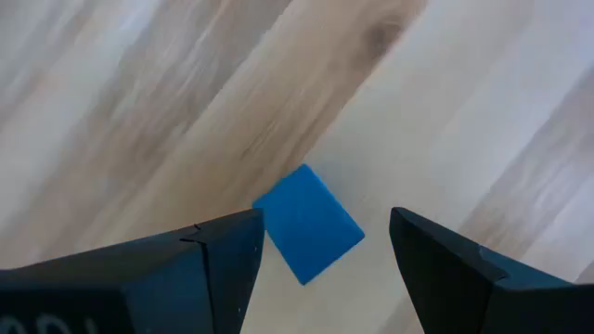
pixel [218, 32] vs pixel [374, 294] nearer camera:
pixel [218, 32]
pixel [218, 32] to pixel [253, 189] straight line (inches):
2.5
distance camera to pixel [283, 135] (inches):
5.0
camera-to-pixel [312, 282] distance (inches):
5.7
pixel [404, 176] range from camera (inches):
5.6
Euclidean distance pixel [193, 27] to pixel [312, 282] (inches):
4.8
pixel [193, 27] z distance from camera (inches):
4.4
